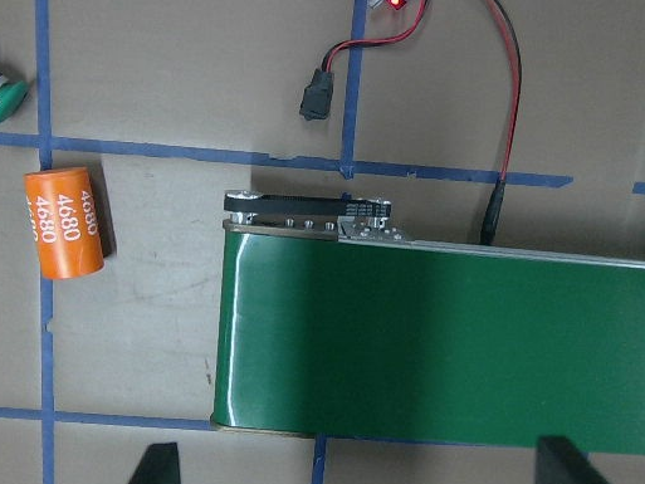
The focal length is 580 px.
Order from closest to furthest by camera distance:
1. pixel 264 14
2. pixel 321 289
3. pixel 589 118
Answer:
pixel 321 289 → pixel 264 14 → pixel 589 118

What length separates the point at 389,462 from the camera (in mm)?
530

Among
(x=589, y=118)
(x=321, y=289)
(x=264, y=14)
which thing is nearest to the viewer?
(x=321, y=289)

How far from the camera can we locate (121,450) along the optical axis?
51.5 cm

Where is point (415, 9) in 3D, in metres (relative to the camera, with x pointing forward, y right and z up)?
(0.446, 0.071, 0.177)

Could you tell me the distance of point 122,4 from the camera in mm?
437

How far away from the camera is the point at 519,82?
1.520 feet

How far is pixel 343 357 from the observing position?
1.399ft

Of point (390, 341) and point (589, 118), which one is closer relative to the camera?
point (390, 341)

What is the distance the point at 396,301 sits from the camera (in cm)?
42.0

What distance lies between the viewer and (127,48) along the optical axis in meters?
0.444

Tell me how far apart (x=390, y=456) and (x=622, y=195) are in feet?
0.988

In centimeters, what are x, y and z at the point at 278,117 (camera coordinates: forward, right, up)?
(45.9, -3.5, 9.8)

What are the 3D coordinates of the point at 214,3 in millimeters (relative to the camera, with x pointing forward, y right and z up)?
(439, -82, 181)

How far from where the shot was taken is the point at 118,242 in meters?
0.476

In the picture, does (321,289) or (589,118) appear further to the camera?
(589,118)

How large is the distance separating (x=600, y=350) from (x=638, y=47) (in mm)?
238

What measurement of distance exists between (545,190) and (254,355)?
0.270 meters

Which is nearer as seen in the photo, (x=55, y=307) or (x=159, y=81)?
(x=159, y=81)

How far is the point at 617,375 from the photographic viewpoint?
444mm

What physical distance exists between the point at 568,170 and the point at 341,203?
0.646 ft

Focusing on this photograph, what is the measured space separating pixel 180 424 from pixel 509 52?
0.415 metres

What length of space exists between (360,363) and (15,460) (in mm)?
330
